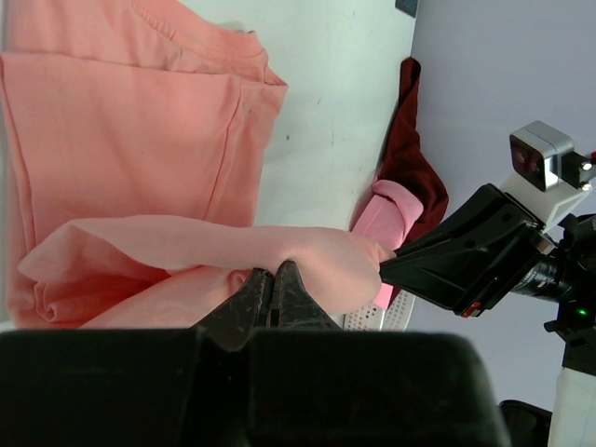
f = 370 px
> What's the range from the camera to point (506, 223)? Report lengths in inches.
About 10.9 inches from the camera.
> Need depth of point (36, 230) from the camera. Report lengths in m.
0.226 metres or so.
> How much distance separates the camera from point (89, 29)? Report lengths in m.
Roughly 0.225 metres from the viewpoint.
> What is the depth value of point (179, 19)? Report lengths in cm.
It's 27.3 centimetres away.
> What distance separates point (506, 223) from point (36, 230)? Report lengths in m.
Straight line: 0.327 metres.
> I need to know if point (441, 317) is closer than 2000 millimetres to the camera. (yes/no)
Yes
